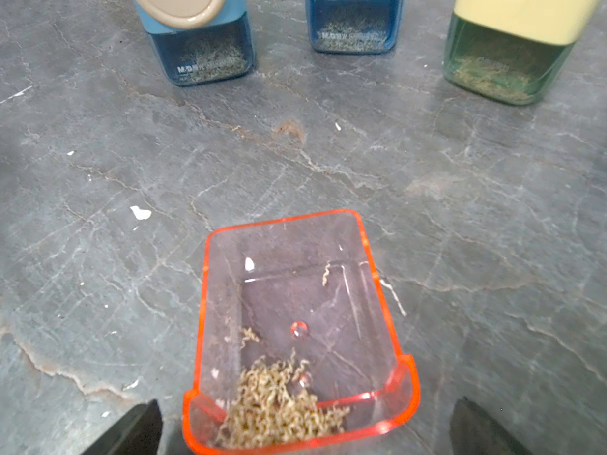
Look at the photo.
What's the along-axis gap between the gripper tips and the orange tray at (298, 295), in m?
0.039m ahead.

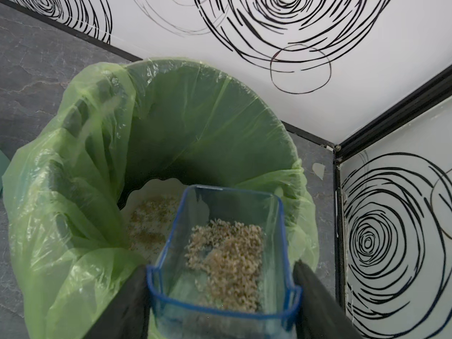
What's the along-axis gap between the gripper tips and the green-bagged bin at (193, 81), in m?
0.183m ahead.

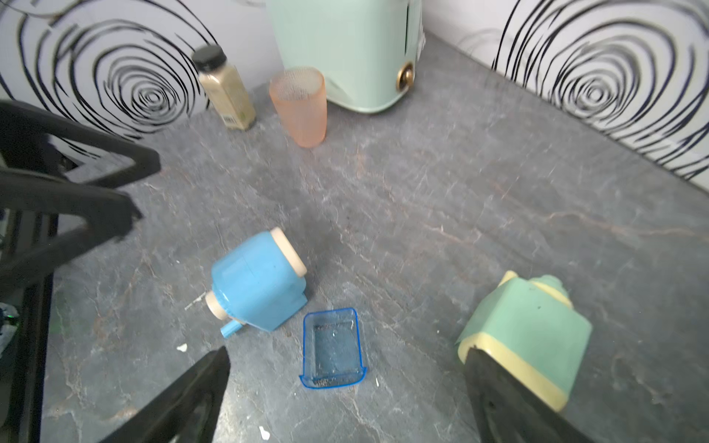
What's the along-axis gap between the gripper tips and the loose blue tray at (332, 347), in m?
0.101m ahead.

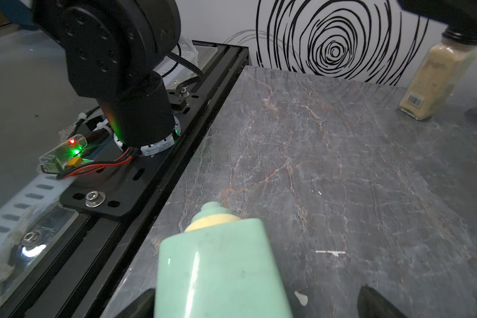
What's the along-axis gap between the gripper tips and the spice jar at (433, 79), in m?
0.237m ahead.

